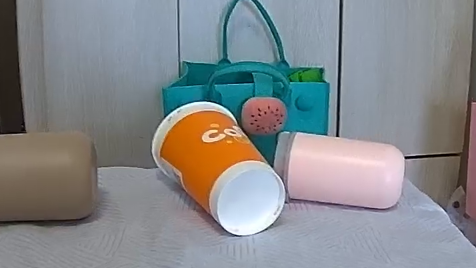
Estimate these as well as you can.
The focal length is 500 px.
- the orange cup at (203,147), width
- 6.6 cm.
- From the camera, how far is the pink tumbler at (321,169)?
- 43.2 cm.
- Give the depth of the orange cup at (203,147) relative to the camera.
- 40.6 cm.
